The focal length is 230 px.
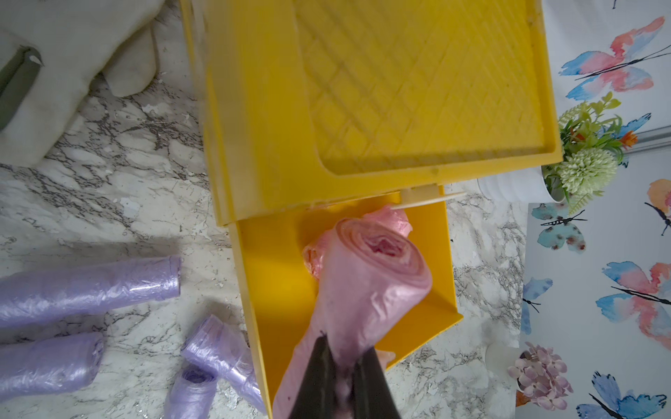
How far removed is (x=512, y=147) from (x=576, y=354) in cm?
65.1

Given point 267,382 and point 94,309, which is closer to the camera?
point 267,382

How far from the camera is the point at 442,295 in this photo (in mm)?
233

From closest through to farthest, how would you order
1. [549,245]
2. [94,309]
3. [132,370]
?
[94,309] → [132,370] → [549,245]

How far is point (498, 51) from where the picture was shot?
11.7cm

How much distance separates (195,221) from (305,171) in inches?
8.88

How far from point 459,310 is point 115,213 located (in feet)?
1.67

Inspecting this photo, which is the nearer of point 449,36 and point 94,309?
point 449,36

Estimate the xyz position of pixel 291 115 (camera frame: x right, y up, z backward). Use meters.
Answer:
(-0.012, 0.024, -0.060)

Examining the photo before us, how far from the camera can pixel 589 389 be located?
474 mm

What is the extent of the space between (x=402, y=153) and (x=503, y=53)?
0.09 metres

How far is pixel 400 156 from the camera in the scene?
0.08m

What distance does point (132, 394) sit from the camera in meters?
0.21

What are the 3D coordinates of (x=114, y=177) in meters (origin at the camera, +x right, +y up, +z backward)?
(-0.201, 0.030, -0.210)

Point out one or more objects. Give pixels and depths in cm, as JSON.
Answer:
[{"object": "pink roll", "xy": [366, 279], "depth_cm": 7.1}]

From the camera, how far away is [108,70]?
206 millimetres

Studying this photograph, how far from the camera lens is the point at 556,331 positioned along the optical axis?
1.756ft

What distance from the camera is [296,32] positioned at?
0.205ft
